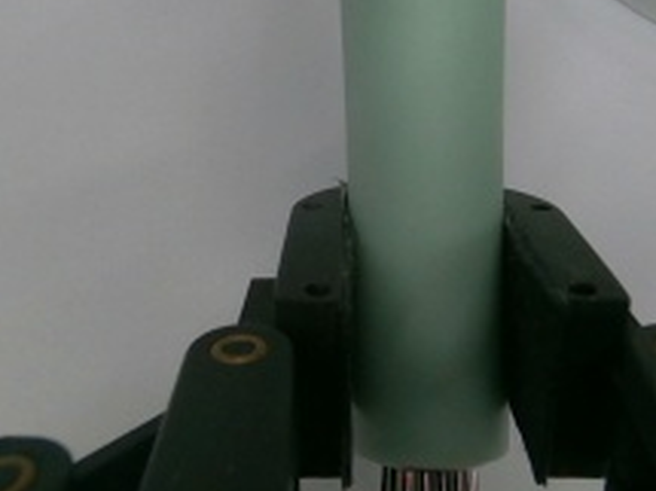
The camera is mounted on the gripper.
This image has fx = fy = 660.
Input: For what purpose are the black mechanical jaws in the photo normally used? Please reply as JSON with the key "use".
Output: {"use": "gripping and holding objects"}
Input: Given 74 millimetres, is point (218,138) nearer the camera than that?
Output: nope
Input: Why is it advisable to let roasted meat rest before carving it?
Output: Resting helps the meat retain its juices when it is carved.
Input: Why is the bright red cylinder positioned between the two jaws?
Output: It is pale green, not red, and is being gripped.
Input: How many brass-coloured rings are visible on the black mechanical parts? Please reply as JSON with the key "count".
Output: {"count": 2}
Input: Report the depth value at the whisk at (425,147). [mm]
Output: The whisk at (425,147) sits about 86 millimetres away.
